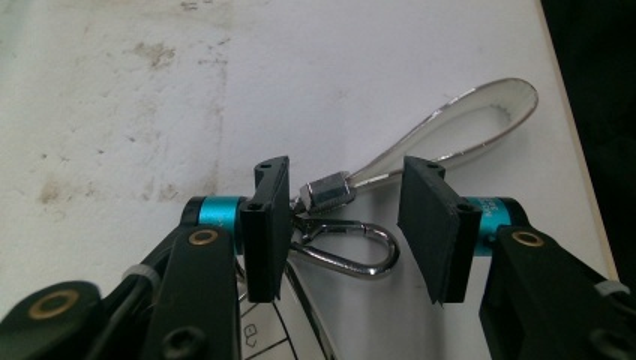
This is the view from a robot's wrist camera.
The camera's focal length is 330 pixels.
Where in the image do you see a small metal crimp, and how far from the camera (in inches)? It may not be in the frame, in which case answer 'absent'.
column 326, row 192, 5 in
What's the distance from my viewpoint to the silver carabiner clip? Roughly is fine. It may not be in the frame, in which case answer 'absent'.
5 in
